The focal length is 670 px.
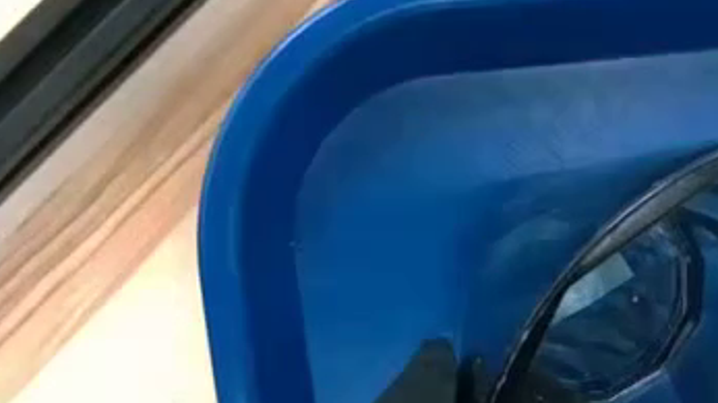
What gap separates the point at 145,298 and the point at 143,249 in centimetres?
1.2

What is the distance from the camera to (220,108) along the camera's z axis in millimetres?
168

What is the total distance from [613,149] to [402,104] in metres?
0.057

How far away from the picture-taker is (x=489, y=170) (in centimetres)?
17.1

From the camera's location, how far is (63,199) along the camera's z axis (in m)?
0.167

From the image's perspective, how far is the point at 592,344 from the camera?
15.5 cm

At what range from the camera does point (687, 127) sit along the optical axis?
174 mm

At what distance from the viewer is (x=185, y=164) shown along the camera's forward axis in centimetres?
16.8

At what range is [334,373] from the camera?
0.554 feet

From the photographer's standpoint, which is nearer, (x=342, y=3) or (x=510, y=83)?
(x=342, y=3)

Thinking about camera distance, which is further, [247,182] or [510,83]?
[510,83]

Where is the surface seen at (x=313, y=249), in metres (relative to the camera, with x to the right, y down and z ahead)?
(-0.011, 0.012, 0.168)

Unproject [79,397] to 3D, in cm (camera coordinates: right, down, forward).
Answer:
(-6.9, 4.9, 16.8)

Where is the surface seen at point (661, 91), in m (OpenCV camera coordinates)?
(0.079, -0.029, 0.173)

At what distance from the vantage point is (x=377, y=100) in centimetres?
16.9

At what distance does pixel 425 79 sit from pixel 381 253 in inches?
1.76

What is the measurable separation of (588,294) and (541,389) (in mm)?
80

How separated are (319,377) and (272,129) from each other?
0.064 metres

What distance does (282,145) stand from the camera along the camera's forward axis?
155 mm
